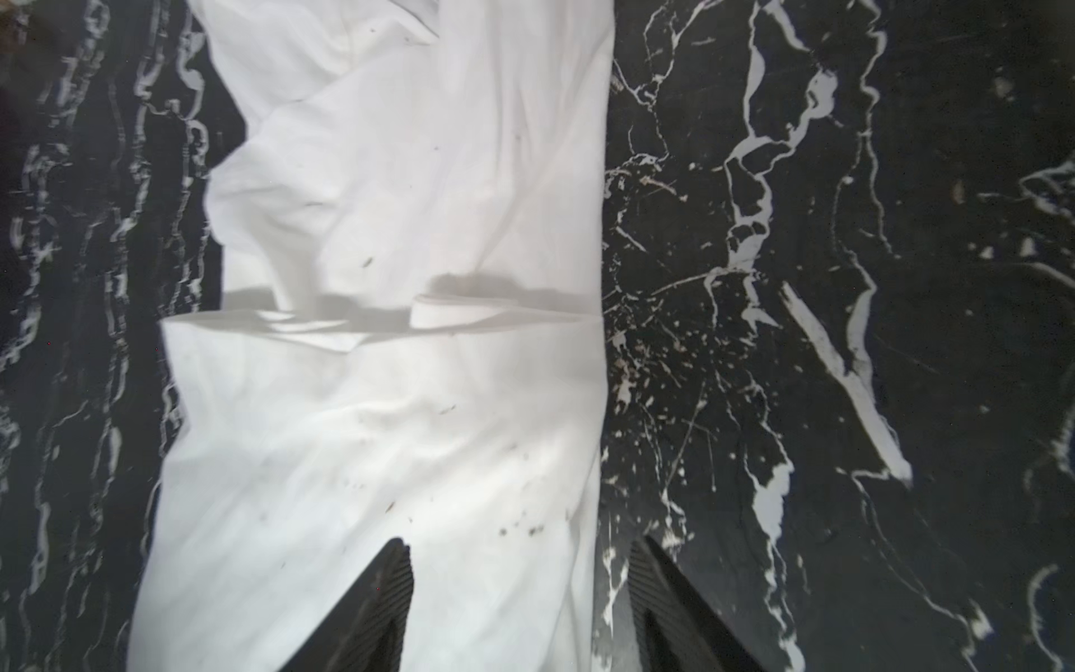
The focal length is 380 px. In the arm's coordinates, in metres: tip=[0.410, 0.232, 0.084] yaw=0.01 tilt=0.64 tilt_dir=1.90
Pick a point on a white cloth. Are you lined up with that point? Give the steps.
White cloth: at (389, 379)
Spot straight below the gripper: (558, 491)
Error right in the image ≈ -0.073 m
Error up in the image ≈ 0.044 m
Image right, in the arm's axes = (cos(yaw), sin(yaw)) = (cos(0.01), sin(0.01)) = (1.000, 0.010)
Image up, in the arm's axes = (-sin(yaw), cos(yaw)) = (-0.010, 1.000)
Move = error right · image right + error up · image up = -0.073 · (1.000, 0.010) + 0.044 · (-0.010, 1.000) = (-0.073, 0.043) m
Target = tip + move = (0.410, 0.232) + (-0.073, 0.043) = (0.337, 0.275) m
Length of the move = √((-0.073)² + 0.043²) = 0.085 m
Lined up (within 0.02 m)? 0.085 ≥ 0.02, so no
